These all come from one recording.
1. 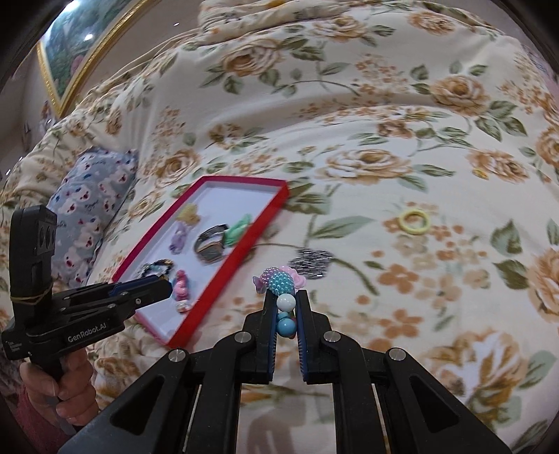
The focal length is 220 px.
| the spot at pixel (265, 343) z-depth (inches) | 3 |
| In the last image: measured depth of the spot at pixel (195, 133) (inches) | 22 |
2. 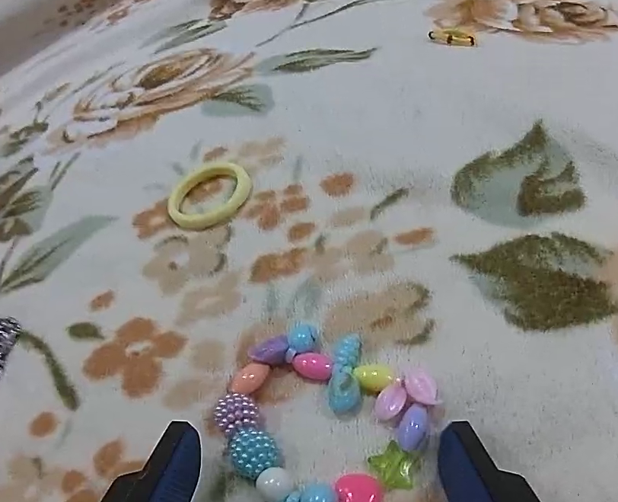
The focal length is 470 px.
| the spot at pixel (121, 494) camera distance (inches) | 3 |
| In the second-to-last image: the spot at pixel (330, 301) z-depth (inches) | 8 |
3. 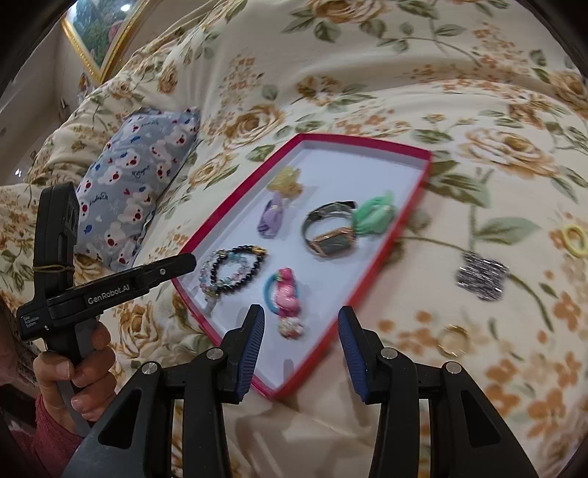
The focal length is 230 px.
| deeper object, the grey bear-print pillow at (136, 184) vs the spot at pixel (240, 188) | grey bear-print pillow at (136, 184) |
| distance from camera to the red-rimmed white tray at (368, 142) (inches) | 10 |
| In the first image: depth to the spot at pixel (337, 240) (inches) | 10 |
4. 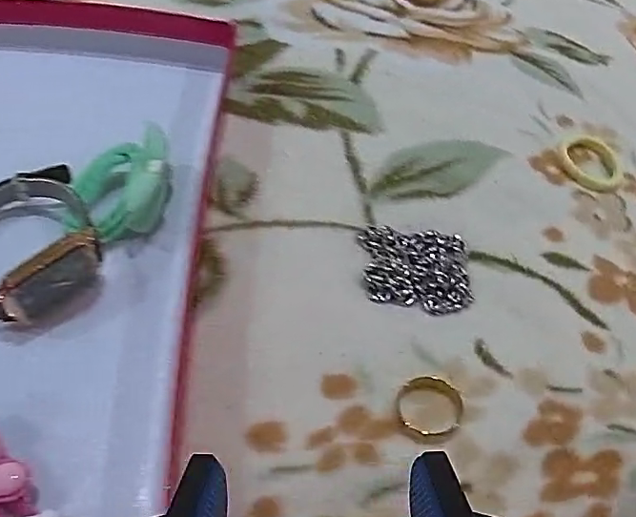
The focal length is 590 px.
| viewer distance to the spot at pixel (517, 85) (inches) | 13 |
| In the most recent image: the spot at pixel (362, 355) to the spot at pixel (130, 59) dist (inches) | 8 |
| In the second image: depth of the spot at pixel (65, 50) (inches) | 17 |
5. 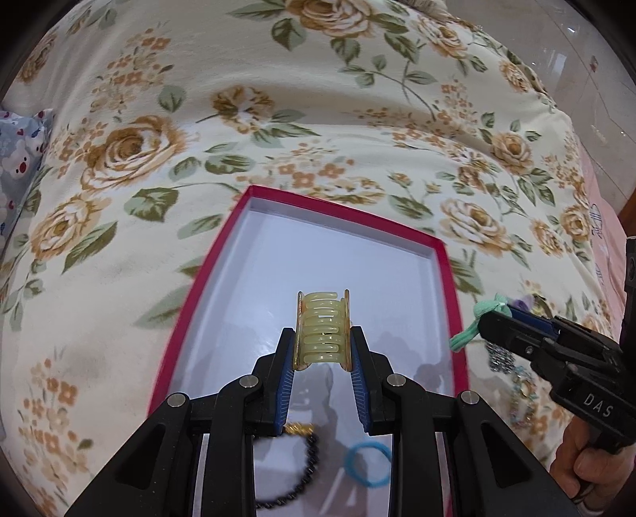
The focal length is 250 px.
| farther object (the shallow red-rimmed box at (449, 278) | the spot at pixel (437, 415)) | shallow red-rimmed box at (449, 278) |
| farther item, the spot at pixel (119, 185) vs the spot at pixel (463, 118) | spot at pixel (463, 118) |
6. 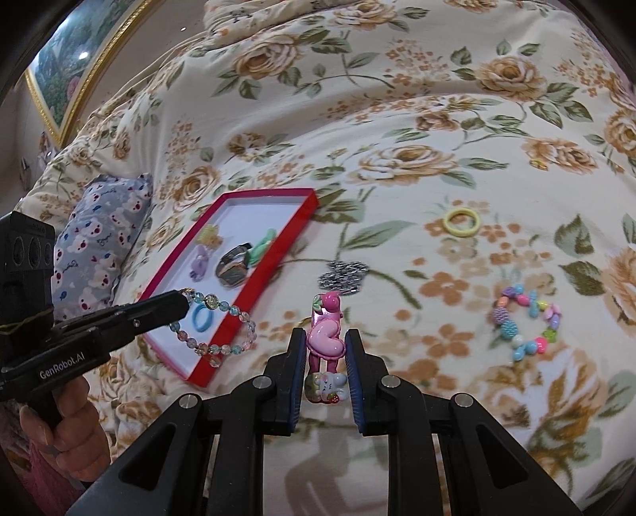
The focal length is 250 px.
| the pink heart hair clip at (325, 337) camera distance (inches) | 5 |
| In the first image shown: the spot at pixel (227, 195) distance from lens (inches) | 16 |
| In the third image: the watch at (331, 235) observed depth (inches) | 8 |
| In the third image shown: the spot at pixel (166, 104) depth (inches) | 23 |
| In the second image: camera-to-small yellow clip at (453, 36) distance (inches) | 11 |
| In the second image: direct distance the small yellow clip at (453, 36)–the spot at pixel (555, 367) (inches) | 9 |
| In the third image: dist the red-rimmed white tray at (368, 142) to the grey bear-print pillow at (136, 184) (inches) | 22 |
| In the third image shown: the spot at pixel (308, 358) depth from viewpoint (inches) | 6 |
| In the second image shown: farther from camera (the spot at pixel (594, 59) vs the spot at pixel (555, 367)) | spot at pixel (594, 59) |
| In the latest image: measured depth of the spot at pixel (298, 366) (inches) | 4 |
